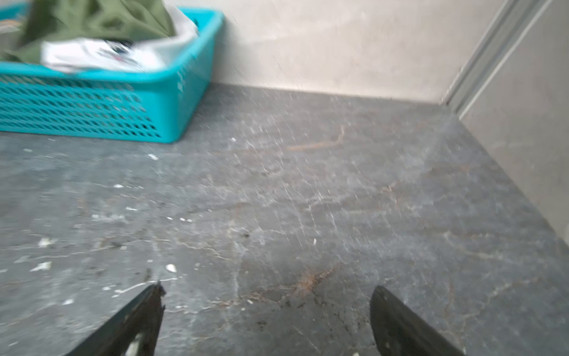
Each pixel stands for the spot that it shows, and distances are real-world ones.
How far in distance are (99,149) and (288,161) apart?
0.25 metres

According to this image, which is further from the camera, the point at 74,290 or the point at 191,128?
the point at 191,128

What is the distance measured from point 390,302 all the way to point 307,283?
11.3cm

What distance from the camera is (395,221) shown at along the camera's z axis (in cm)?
24.1

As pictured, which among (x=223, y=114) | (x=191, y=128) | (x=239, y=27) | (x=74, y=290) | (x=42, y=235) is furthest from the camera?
(x=239, y=27)

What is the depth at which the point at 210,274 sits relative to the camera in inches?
7.13

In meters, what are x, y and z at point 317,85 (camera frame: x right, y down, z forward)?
(0.066, -0.178, 0.437)

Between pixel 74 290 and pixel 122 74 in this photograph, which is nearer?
pixel 74 290

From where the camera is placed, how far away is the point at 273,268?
0.19 m

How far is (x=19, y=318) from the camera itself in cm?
14.4

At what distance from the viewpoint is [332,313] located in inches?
6.85

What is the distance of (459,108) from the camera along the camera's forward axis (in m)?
0.43

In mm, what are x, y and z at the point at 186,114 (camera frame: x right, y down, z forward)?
(-142, -85, 293)

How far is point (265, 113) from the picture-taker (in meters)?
0.35

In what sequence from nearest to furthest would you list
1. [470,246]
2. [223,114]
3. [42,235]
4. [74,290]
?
1. [74,290]
2. [42,235]
3. [470,246]
4. [223,114]

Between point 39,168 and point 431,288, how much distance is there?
0.43 meters

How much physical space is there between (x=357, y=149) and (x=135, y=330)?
304 millimetres

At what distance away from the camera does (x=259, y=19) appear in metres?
0.36

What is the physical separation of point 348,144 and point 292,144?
0.275ft

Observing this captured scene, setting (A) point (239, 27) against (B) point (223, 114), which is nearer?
(B) point (223, 114)

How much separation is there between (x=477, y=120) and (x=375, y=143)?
9.19 inches

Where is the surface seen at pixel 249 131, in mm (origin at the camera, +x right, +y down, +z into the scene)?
(-54, -66, 317)

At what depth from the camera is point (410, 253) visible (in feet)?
0.71
